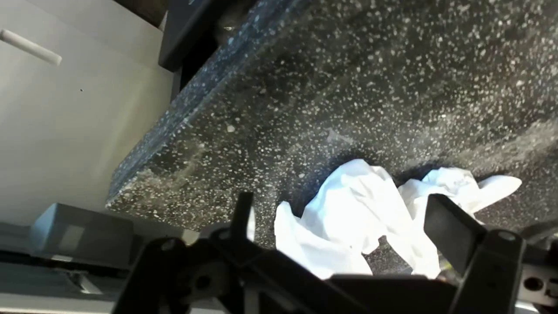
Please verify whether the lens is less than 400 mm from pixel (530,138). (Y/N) Y.
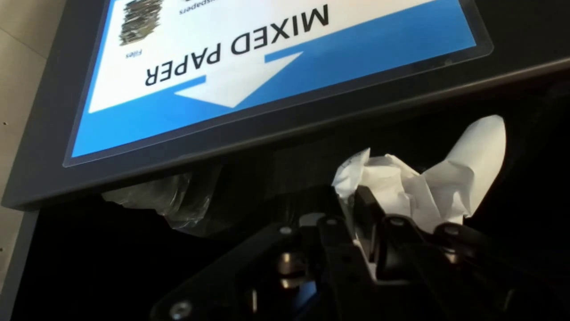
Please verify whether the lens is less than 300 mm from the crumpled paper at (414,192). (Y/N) Y.
